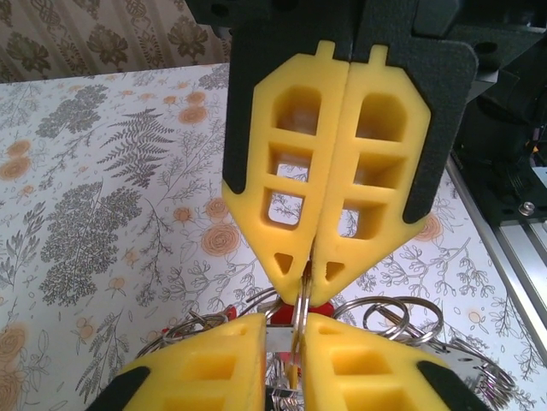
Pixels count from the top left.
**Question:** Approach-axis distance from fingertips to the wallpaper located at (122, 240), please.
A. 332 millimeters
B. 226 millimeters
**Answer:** B

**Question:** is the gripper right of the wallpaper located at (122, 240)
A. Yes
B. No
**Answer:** A

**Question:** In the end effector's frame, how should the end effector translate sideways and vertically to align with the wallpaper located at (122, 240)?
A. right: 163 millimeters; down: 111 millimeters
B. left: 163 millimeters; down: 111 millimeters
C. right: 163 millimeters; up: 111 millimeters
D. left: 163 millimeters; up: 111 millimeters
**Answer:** B

